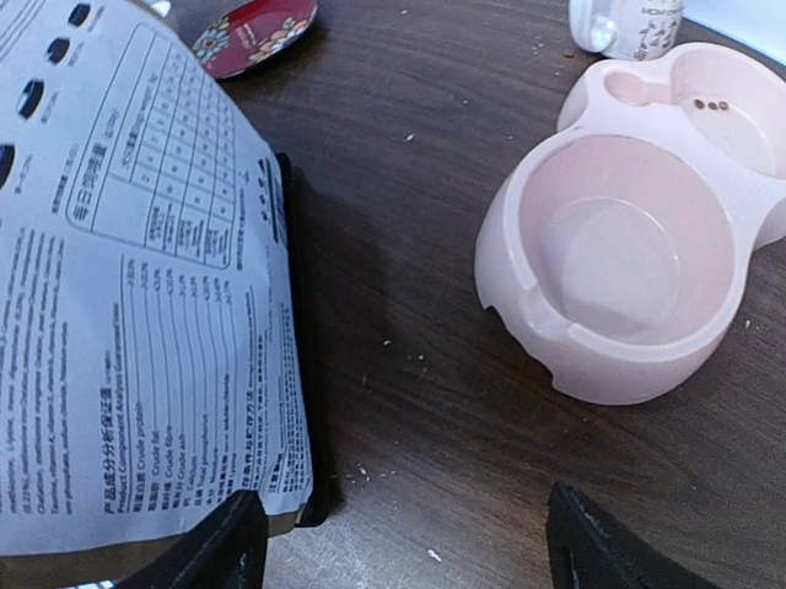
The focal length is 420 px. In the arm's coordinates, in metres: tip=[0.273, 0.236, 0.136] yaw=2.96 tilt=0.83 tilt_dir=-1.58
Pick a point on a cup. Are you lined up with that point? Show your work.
Cup: pixel (620, 30)
Going straight down, the gripper lands at: (450, 482)
Gap right in the picture ~ 0.163 m
Gap up in the picture ~ 0.296 m
Picture right, in the arm's axes = (cos(yaw), sin(yaw)) = (cos(2.96), sin(2.96)) = (-0.984, 0.181)
Picture up, in the arm's axes = (-sin(yaw), cos(yaw)) = (-0.181, -0.984)
Move = gap right * picture right + gap up * picture up = 0.163 * (-0.984, 0.181) + 0.296 * (-0.181, -0.984) = (-0.214, -0.262) m
Goal = tip + move = (0.273, 0.236) + (-0.214, -0.262) = (0.059, -0.026) m
Length of the move = sqrt((-0.214)**2 + (-0.262)**2) = 0.338 m
Lined up (within 0.02 m)? 0.338 >= 0.02, so no
